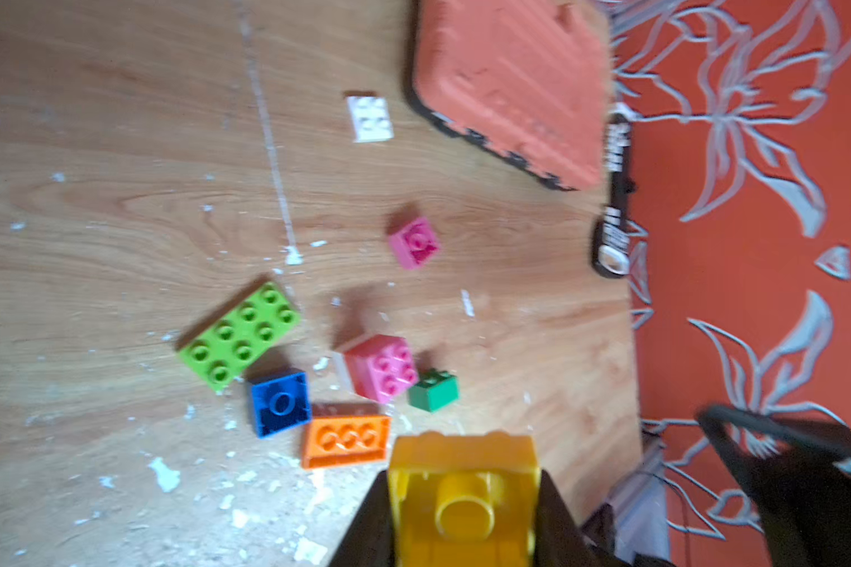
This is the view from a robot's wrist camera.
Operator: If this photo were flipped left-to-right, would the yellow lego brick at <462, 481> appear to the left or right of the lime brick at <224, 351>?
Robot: Left
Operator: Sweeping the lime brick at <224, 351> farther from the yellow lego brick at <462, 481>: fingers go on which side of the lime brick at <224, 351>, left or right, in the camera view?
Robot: Right
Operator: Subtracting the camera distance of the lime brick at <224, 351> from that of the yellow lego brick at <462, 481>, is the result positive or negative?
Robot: Negative
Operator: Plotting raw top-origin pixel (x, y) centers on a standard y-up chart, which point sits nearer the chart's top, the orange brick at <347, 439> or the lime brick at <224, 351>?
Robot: The orange brick
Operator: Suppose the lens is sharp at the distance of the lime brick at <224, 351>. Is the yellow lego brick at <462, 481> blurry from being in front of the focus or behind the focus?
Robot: In front of the focus
